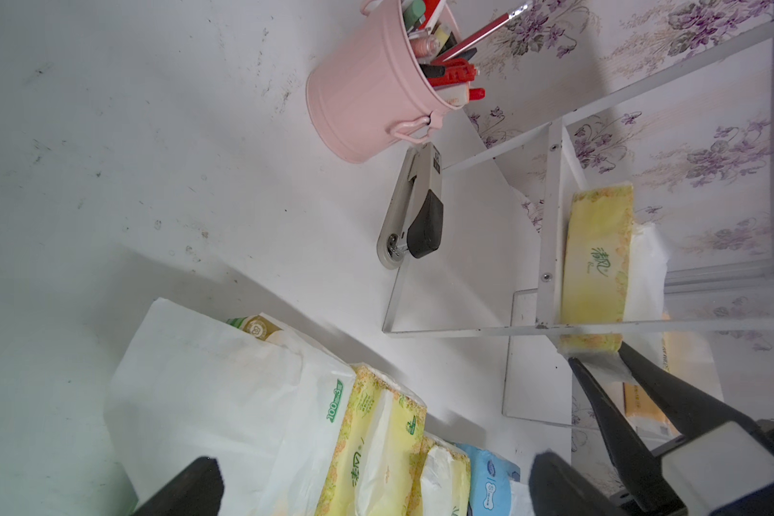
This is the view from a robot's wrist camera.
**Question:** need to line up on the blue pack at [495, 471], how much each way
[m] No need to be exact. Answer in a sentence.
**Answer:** Slide 0.13 metres to the right and 0.24 metres down.

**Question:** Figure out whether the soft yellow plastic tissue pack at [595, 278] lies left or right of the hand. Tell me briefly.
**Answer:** Right, I think.

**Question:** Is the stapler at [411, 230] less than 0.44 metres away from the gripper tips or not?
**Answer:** Yes

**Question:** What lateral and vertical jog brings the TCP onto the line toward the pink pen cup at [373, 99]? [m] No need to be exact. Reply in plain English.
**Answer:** Needs 0.00 metres to the left and 0.09 metres up to point at the pink pen cup at [373, 99].

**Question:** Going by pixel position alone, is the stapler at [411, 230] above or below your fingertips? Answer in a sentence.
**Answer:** The stapler at [411, 230] appears above the fingertips in the shot.

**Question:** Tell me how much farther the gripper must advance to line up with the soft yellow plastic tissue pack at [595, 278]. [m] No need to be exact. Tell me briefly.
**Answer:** 0.14 metres.

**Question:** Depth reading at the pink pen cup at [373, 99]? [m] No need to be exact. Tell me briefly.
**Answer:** Around 0.26 metres.

